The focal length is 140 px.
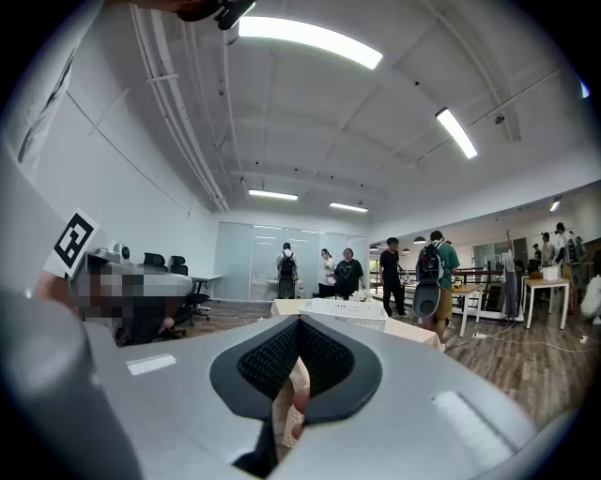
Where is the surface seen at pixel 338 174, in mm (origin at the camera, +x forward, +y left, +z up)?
(3775, -1074, 1952)

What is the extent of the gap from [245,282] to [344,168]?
13.939 ft

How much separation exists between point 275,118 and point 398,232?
4.47 m

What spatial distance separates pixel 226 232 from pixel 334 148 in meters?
3.70

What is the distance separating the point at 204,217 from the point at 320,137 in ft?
11.30

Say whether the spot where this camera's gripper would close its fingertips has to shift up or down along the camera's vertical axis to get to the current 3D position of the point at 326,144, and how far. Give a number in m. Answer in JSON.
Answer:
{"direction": "up", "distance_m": 2.212}

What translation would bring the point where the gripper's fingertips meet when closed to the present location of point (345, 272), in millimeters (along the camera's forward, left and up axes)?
(2725, -917, -565)

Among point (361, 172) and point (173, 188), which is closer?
point (173, 188)

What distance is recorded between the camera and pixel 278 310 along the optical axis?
114.0 centimetres

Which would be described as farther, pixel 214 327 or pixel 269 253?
pixel 269 253

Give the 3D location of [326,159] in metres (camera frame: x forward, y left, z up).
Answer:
(3.217, -0.628, 2.072)

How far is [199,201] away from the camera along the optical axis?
120.00 inches

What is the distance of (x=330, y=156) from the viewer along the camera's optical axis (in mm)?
3090

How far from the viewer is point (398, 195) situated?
3.93 m

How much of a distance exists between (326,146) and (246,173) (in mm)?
2123

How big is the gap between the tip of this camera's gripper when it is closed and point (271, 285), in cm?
426.3

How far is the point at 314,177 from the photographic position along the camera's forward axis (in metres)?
3.81

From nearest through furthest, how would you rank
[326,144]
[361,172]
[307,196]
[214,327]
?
[214,327], [326,144], [361,172], [307,196]

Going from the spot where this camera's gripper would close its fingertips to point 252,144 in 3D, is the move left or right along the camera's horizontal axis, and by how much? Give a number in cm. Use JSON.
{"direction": "left", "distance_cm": 108.5}

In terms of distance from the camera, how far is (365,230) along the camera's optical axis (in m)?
5.29

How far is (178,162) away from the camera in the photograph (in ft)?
6.60

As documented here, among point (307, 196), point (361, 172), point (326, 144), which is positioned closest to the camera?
point (326, 144)

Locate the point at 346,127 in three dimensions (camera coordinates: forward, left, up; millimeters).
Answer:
(2264, -899, 2255)

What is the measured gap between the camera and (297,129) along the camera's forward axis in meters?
2.31

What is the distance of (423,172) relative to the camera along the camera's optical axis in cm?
301.0

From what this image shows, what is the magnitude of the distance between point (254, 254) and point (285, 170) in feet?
8.44
